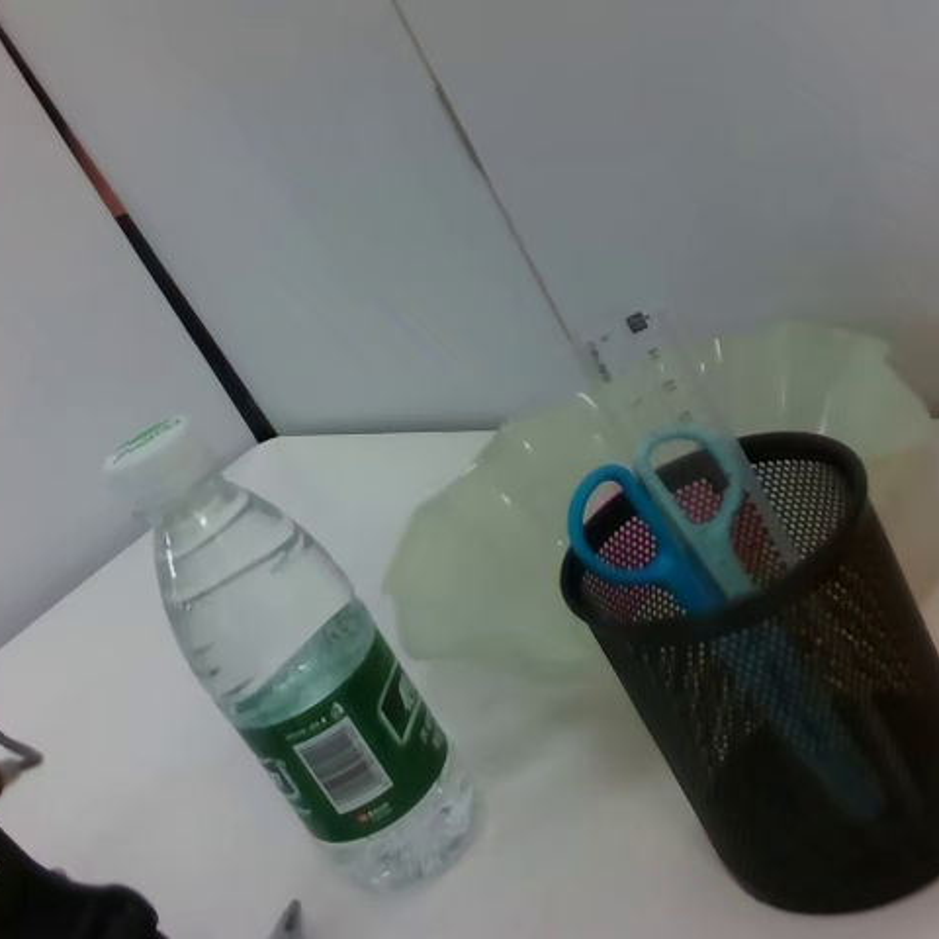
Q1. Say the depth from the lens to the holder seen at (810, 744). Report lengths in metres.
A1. Approximately 0.297 m

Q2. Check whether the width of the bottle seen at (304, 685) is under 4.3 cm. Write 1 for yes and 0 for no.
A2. 0

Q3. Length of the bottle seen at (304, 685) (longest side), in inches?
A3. Approximately 7.1 in

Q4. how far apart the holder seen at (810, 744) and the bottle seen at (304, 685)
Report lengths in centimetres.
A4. Approximately 15.5 cm

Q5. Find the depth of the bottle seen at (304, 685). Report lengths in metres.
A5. Approximately 0.377 m

